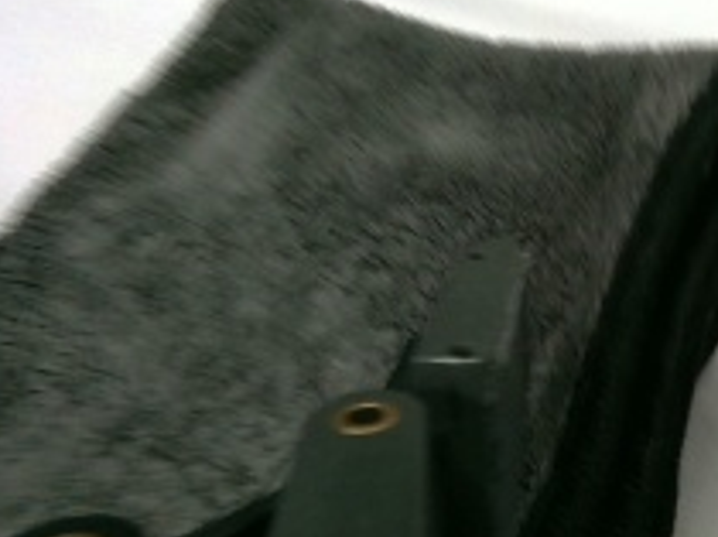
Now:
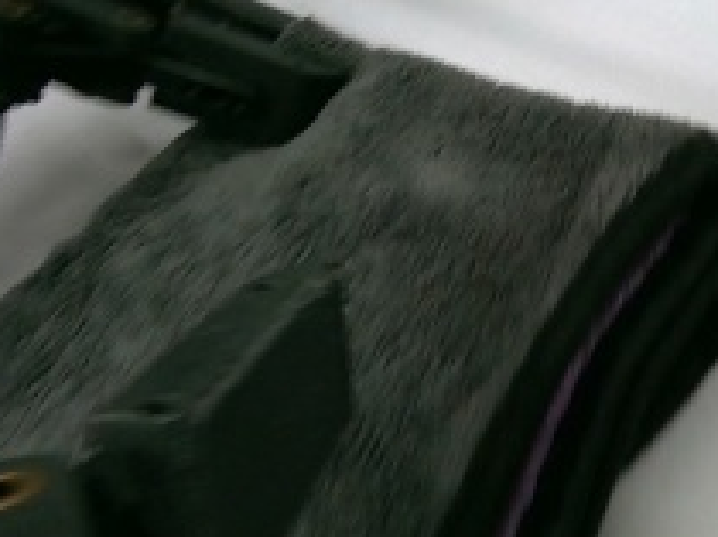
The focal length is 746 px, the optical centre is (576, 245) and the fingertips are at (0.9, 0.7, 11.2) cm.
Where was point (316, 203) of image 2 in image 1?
[321, 171]
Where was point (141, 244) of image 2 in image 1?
[103, 226]
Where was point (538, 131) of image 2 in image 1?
[553, 77]
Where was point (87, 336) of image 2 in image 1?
[60, 334]
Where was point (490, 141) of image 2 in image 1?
[499, 96]
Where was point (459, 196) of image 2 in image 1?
[481, 153]
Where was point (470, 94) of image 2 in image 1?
[465, 49]
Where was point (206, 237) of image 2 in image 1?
[193, 213]
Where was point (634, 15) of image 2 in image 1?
out of view
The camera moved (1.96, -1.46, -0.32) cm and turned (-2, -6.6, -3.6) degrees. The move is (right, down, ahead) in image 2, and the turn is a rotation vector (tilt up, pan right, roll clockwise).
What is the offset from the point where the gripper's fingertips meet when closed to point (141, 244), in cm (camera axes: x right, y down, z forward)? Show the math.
Same point in image 1: (103, 226)
Lens distortion: small
Corrected for the turn = (103, 226) rotated by (2, 6.6, 3.6) degrees = (218, 177)
Disparity in x = 218 − 141 = 77 px
Pixels from centre = 218 − 576 = -358 px
Depth = (focal length × move right − pixels from centre × move ahead) ÷ disparity = (746 × 1.96 − (-358) × (-0.32)) ÷ 77 = (1462.16 − 114.56) ÷ 77 = 1347.6 ÷ 77 = 17.5 cm
Right of the camera = (x − centre x) × depth ÷ focal length = (141 − 576) × 17.5 ÷ 746 = -10.2 cm
Down from the camera = (y − centre y) × depth ÷ focal length = (244 − 245) × 17.5 ÷ 746 = 0.0 cm
Offset = (right, down, depth) − fingertips = (-10.2, 0.0, 17.5) − (0.9, 0.7, 11.2) = (-11.1, -0.7, 6.3) cm
Is that point where the fingertips would close? no
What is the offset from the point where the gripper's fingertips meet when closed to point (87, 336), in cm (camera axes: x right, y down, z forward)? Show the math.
Same point in image 1: (60, 334)
Lens distortion: small
Corrected for the turn = (60, 334) rotated by (2, 6.6, 3.6) degrees = (176, 275)
Disparity in x = 176 − 87 = 89 px
Pixels from centre = 176 − 576 = -400 px
Depth = (focal length × move right − pixels from centre × move ahead) ÷ disparity = (746 × 1.96 − (-400) × (-0.32)) ÷ 89 = (1462.16 − 128) ÷ 89 = 1334.16 ÷ 89 = 15.0 cm
Right of the camera = (x − centre x) × depth ÷ focal length = (87 − 576) × 15.0 ÷ 746 = -9.8 cm
Down from the camera = (y − centre y) × depth ÷ focal length = (336 − 245) × 15.0 ÷ 746 = 1.8 cm
Offset = (right, down, depth) − fingertips = (-9.8, 1.8, 15.0) − (0.9, 0.7, 11.2) = (-10.7, 1.1, 3.8) cm
Is that point where the fingertips would close? no
